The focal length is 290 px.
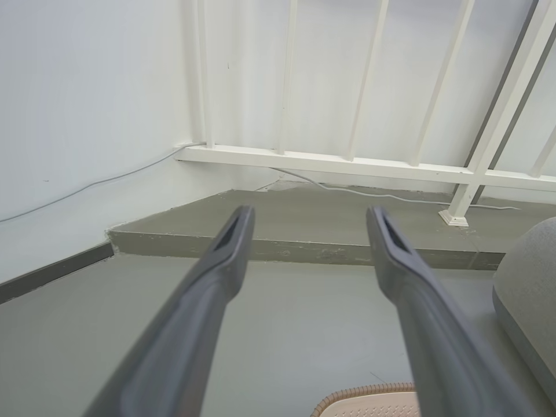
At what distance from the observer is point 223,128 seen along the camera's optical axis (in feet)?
2.70

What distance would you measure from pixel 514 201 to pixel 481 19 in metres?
0.69

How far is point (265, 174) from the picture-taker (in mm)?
989

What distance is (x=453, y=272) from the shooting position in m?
0.79

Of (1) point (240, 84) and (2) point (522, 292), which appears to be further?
(1) point (240, 84)

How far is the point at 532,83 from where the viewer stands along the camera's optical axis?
2.628ft

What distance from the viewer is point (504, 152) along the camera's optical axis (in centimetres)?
93.3

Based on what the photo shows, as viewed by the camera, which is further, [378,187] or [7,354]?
[378,187]

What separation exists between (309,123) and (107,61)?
59.9 cm

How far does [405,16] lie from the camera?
2.526 ft

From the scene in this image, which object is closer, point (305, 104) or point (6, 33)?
point (6, 33)

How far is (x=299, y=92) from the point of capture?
898 mm

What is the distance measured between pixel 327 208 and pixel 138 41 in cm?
64.4

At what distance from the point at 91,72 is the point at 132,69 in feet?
0.25

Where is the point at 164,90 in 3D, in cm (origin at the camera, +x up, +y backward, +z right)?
(27.3, -66.0, -26.2)

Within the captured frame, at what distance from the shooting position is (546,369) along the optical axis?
468mm

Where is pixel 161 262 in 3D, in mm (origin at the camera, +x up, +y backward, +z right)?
(-139, -763, -303)

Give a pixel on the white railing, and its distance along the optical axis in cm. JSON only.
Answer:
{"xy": [335, 165], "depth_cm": 77.0}
